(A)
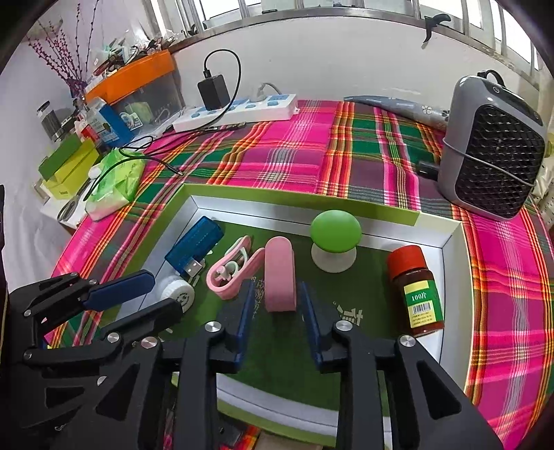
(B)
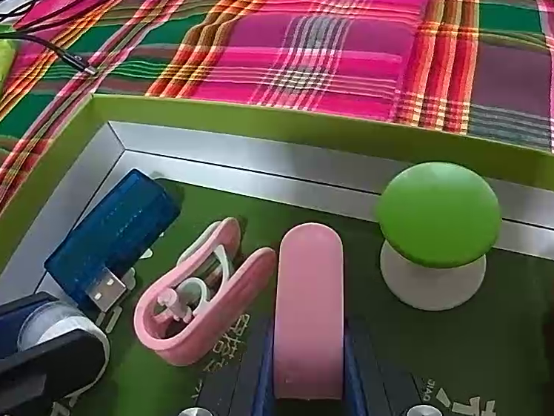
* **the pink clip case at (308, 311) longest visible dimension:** 0.048 metres
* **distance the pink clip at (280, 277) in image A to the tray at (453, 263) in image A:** 0.125 metres
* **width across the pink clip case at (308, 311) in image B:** 0.018 metres
